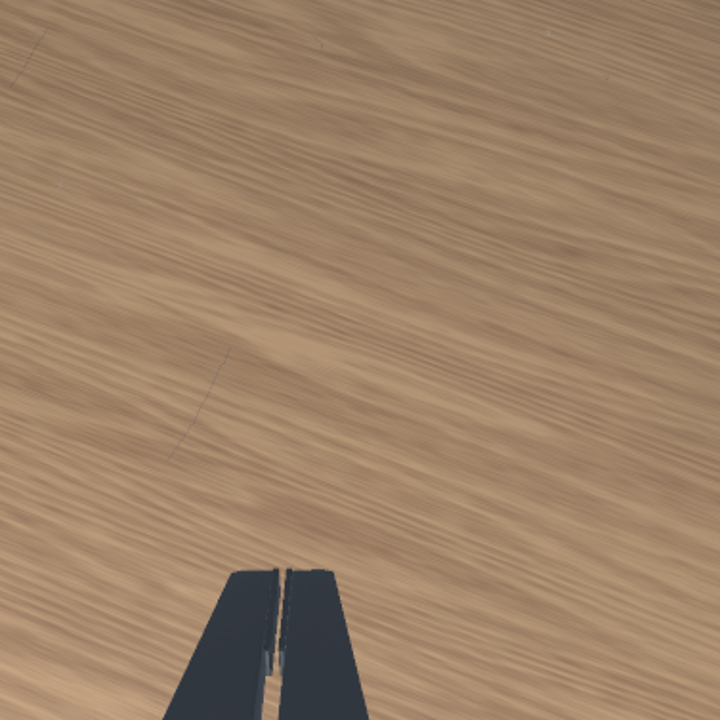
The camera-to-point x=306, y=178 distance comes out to 25.2 cm.
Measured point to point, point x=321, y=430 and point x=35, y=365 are 8.7 cm apart.
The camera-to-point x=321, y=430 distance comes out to 22.9 cm.
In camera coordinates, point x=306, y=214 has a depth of 24.8 cm.
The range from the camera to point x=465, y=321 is 23.9 cm.
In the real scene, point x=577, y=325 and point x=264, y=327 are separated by 9.4 cm, point to point.
